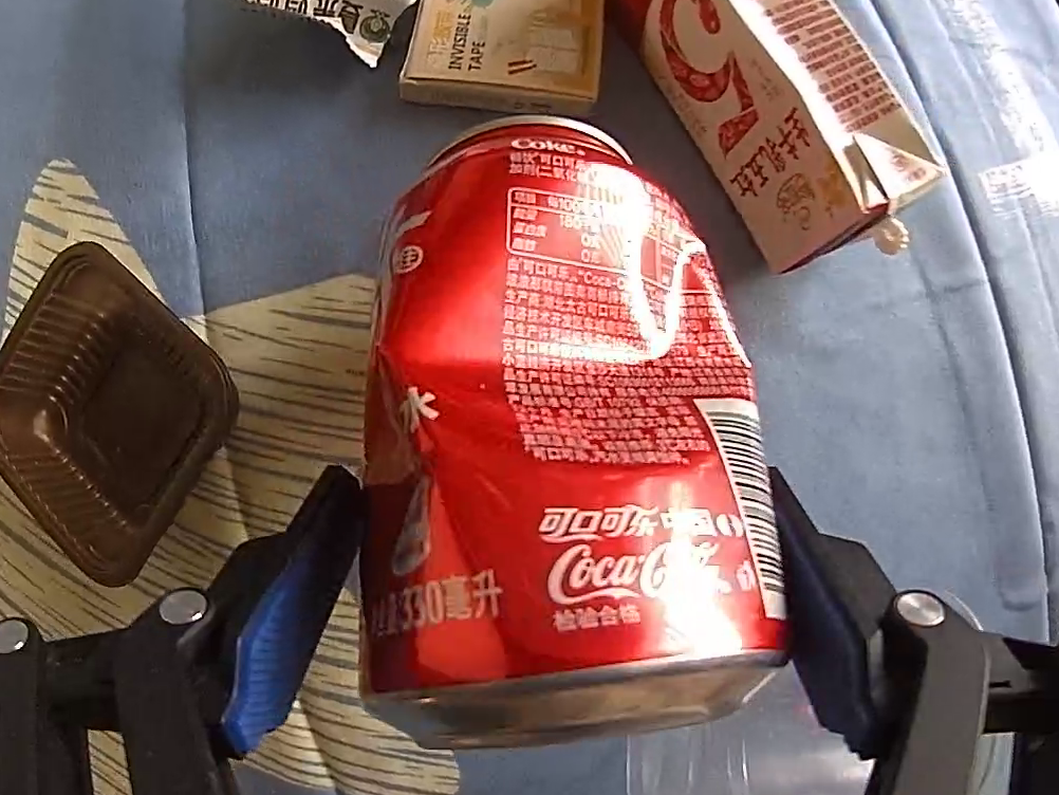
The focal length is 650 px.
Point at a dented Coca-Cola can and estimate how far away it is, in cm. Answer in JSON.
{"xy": [568, 406], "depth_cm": 8.8}
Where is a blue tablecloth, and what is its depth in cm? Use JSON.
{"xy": [980, 364], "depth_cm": 20.1}
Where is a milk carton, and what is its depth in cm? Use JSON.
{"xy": [768, 68], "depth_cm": 15.0}
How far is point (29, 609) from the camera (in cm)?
13.9
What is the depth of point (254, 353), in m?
0.17
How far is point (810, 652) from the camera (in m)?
0.08
